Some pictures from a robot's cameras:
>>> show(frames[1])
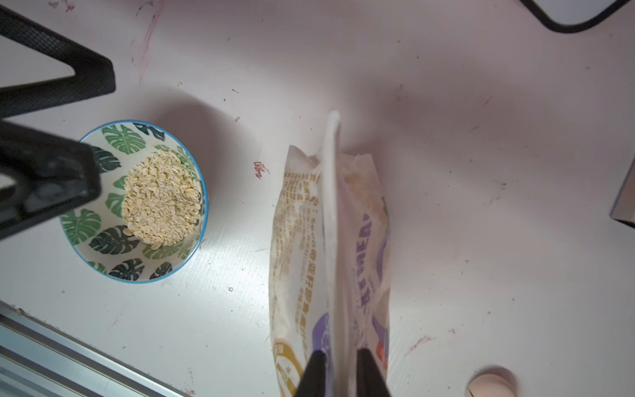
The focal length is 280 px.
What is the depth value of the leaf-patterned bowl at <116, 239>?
Around 26.3cm
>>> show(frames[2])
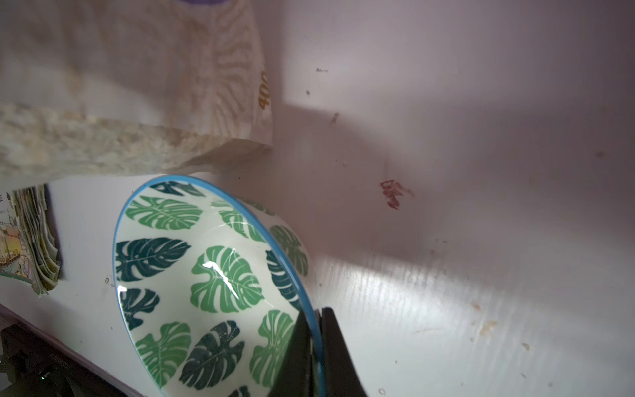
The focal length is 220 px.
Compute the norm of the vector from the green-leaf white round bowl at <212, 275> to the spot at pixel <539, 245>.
Around 17.7cm
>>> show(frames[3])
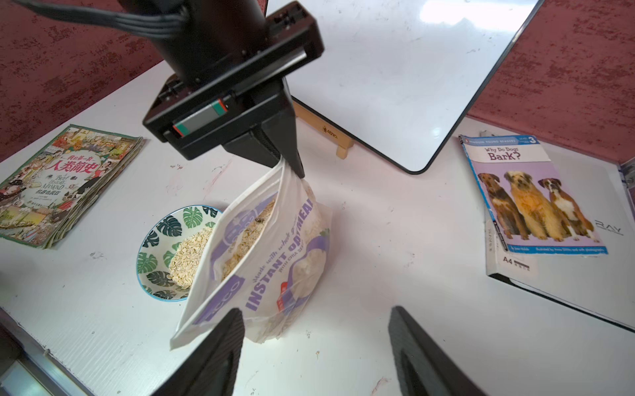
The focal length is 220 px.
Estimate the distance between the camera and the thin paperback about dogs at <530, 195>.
Around 38.4cm
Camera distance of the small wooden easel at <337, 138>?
Around 41.1cm
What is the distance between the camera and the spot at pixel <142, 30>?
Around 9.2cm
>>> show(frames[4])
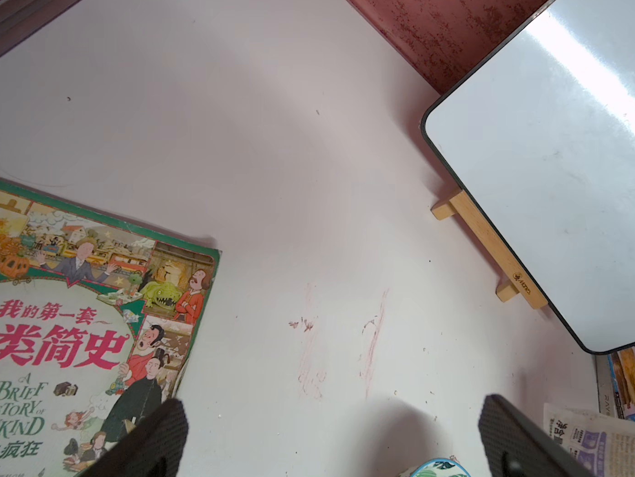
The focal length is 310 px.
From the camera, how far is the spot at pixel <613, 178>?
Around 32.6cm
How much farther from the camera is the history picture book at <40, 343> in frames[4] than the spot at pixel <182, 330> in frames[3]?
9.7cm
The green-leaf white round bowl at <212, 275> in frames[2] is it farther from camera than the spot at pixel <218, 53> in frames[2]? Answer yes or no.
Yes
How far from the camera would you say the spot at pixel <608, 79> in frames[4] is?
Around 29.3cm
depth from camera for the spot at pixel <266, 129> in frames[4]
Around 33.5cm
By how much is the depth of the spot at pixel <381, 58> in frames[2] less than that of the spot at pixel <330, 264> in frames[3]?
23.3cm
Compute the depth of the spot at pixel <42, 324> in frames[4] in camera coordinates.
Around 21.5cm
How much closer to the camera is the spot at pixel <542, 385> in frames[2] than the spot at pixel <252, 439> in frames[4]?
14.5cm
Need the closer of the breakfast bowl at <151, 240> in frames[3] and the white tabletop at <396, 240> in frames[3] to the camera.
The breakfast bowl
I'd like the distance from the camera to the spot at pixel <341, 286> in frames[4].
Around 33.0cm
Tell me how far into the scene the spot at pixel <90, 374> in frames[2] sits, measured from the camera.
Around 23.3cm
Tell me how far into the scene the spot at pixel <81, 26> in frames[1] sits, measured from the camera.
Around 28.8cm
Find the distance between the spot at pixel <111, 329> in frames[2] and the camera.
Around 21.2cm
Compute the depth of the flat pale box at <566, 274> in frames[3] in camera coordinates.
Around 32.6cm
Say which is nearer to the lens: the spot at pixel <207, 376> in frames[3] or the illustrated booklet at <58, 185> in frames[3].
The spot at pixel <207, 376> in frames[3]
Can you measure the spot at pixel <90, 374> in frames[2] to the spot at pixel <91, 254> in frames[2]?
Around 13.1cm
